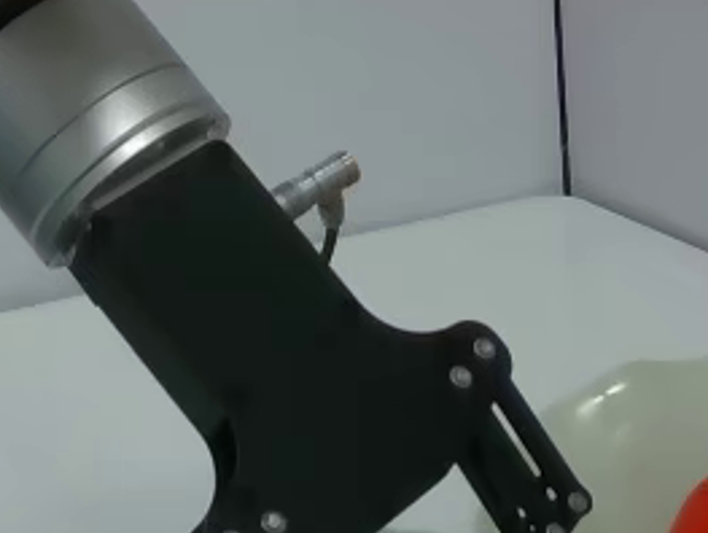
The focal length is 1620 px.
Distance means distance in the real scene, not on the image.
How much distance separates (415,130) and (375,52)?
0.180 ft

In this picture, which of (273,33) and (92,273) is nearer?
(92,273)

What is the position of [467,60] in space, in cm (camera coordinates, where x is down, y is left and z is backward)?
(-12.0, -6.6, -96.1)

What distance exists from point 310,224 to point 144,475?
31.3 cm

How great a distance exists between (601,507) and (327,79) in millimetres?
433

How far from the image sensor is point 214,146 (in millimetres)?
362

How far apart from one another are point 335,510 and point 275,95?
599mm

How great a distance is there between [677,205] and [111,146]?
593mm

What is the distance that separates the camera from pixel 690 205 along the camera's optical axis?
88.9 cm

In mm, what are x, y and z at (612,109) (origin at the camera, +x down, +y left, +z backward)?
(-90, -148, -943)

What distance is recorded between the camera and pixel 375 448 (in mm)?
351

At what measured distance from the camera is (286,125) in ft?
3.055

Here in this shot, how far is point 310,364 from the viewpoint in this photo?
35.2 cm

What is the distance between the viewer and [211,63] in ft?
2.964

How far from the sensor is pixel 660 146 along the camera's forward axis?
0.902 m

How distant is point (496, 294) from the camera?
2.784 ft

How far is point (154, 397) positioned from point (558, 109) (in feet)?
1.163

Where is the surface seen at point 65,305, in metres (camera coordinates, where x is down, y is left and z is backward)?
(0.021, 0.158, -0.890)

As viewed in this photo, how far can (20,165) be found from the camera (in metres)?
0.359
